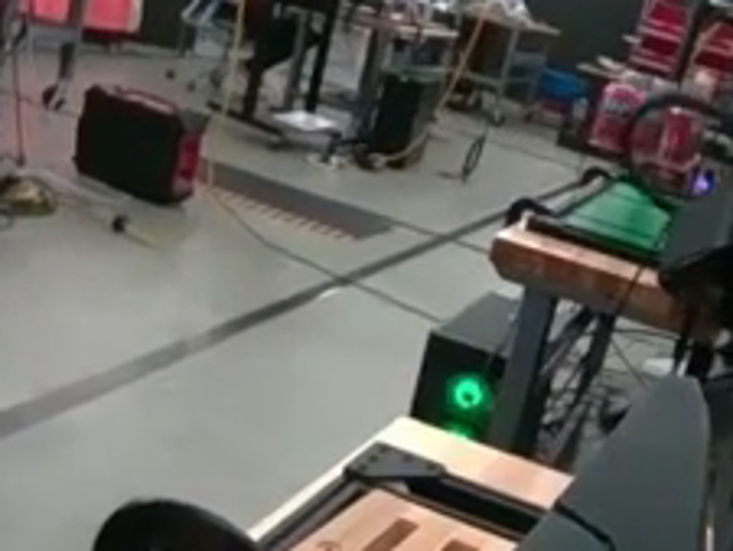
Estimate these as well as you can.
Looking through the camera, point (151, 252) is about 415.3 cm away.
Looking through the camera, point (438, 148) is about 641.1 cm away.
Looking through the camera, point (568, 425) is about 279.4 cm away.
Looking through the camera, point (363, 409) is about 317.2 cm away.
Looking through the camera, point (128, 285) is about 376.6 cm away.
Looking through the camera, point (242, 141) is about 600.3 cm away.
